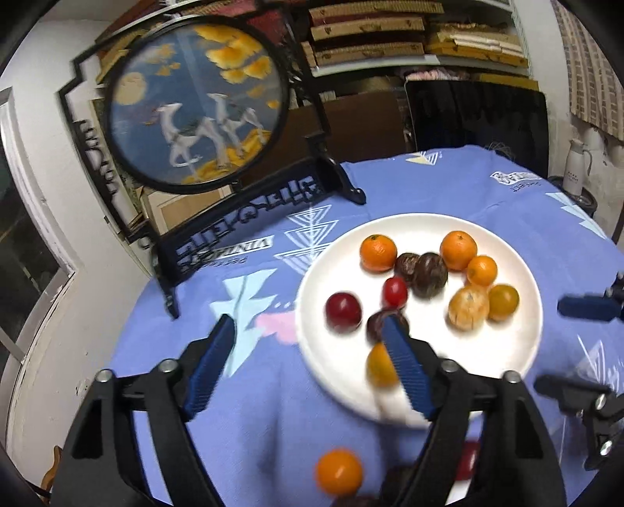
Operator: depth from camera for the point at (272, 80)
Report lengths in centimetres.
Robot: Measured from the camera, the point at (272, 80) is 31.0cm away.
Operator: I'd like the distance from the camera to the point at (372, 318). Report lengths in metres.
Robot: Measured from the camera, the point at (372, 318) is 0.206m away.
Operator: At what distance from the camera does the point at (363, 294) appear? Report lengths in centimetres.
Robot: Along the camera's viewing axis, the point at (363, 294) is 25.8cm out.
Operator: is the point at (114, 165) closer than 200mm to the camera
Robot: Nope.
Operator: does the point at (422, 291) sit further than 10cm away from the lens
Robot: Yep.
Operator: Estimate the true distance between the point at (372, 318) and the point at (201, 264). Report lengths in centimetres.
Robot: A string stretched from the point at (372, 318) to the point at (201, 264) would measure 31.6cm.
